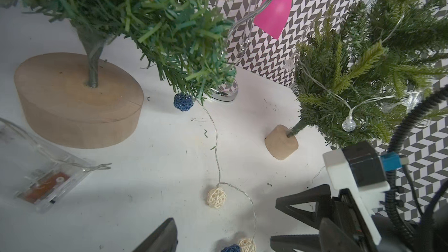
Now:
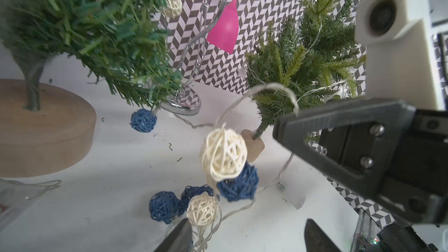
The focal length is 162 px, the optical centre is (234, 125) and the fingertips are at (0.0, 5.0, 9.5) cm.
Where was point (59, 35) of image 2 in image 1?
[120, 18]
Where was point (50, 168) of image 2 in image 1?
[102, 143]
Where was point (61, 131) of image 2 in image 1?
[114, 110]
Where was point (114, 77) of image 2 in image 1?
[165, 64]
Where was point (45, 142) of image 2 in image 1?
[100, 120]
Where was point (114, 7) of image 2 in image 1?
out of view
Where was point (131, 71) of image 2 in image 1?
[184, 63]
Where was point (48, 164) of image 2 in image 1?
[100, 139]
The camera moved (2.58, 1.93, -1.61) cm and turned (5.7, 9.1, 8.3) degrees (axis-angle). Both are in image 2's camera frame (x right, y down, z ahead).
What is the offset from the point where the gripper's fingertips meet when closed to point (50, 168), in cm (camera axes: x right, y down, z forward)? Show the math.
Match in image 1: (102, 143)
Lens distortion: small, but non-square pixels can throw off triangulation
Depth by eye ≈ 19.7 cm
Right of the camera ≈ -22.5 cm
Down from the camera ≈ 4.9 cm
From the fingertips = (right, down, depth) - fingertips = (-22.5, 4.9, 19.7) - (0.0, 5.0, 9.5) = (-22.5, -0.1, 10.2) cm
Between the fingers? no
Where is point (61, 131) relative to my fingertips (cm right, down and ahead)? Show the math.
Match in image 1: (114, 110)
Lens distortion: small, but non-square pixels can throw off triangulation
Depth by eye ≈ 19.3 cm
Right of the camera ≈ -20.8 cm
Down from the camera ≈ 0.6 cm
From the fingertips = (right, down, depth) - fingertips = (-20.8, 0.6, 19.3) - (0.0, 5.0, 9.5) = (-20.8, -4.4, 9.8) cm
Between the fingers? no
